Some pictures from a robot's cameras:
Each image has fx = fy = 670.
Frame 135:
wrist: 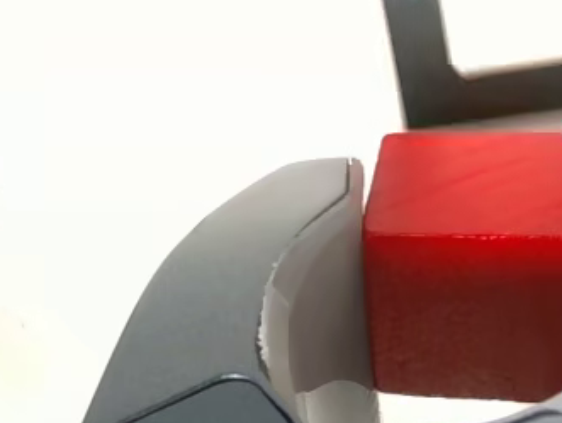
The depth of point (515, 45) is 181 mm.
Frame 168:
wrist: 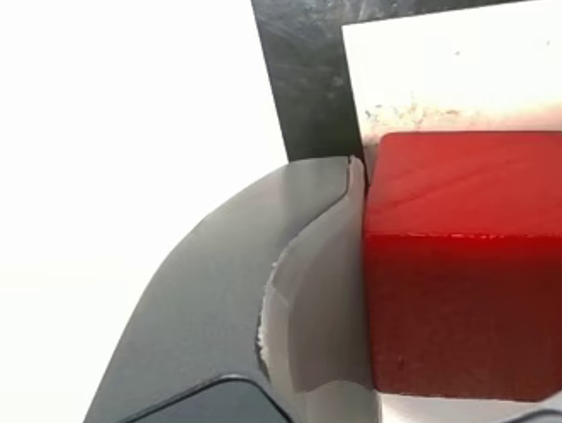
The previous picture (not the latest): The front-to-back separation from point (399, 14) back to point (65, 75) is 43 mm.
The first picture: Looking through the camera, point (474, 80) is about 190 mm away.
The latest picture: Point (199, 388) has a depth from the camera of 76 mm.
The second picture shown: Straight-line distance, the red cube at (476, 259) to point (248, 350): 47 mm.
